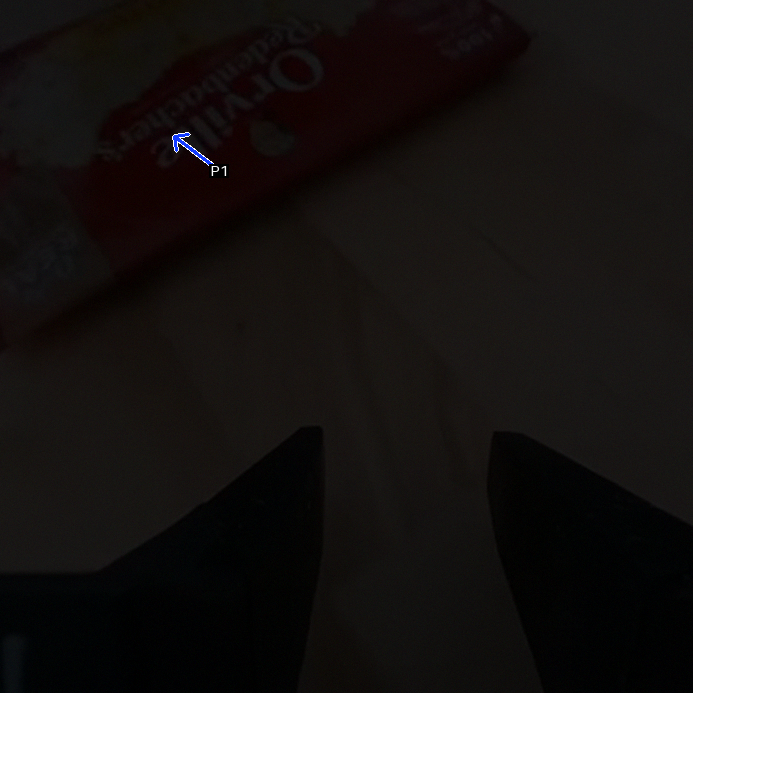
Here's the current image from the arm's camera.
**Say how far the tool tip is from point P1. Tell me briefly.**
Measured from the fingertips, point P1 is 109 mm away.

